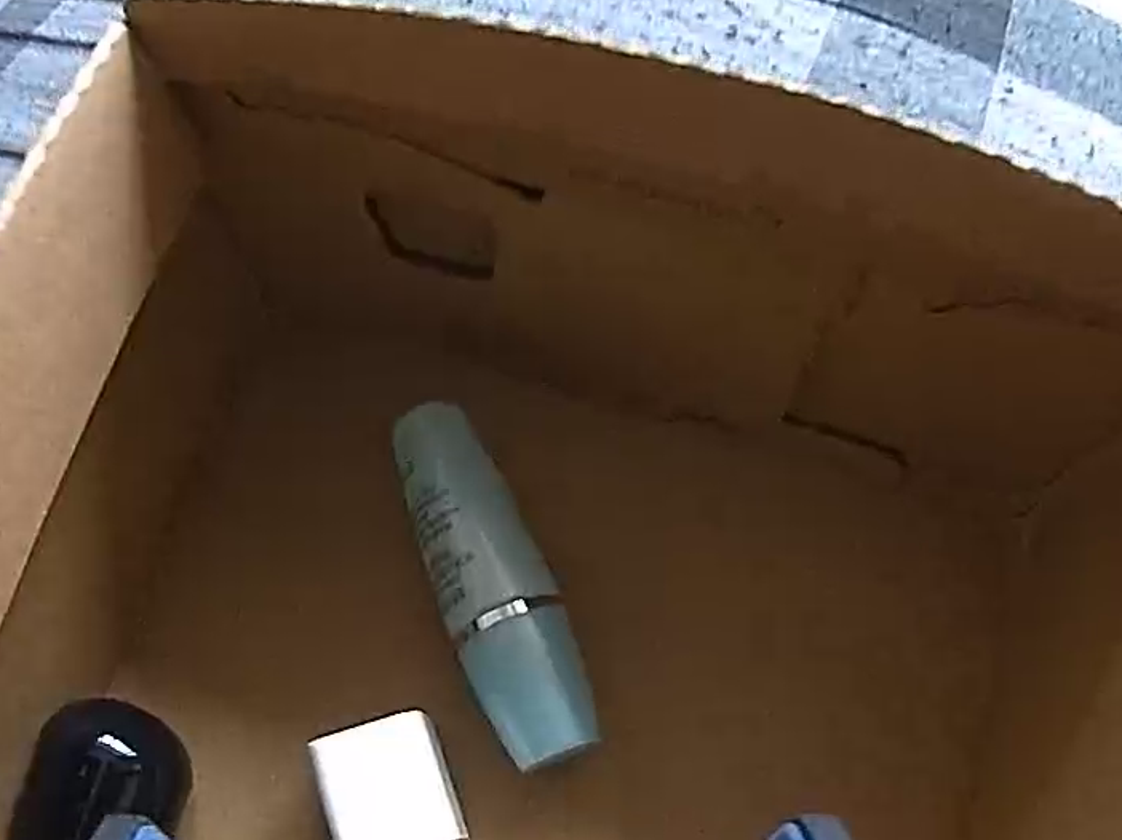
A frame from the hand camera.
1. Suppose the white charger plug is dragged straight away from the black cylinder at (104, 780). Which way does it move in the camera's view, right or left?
right
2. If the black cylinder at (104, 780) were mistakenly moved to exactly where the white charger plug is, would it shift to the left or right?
right
